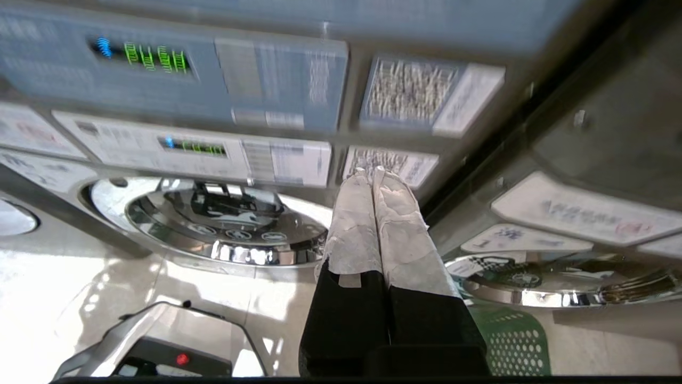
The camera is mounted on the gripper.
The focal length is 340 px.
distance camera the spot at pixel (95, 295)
About 1.168 m.
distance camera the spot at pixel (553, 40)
About 0.231 m.
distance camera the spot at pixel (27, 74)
About 0.279 m.
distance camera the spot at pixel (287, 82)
About 0.270 m.
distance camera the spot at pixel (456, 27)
About 0.219 m.
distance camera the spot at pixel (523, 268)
About 0.685 m.
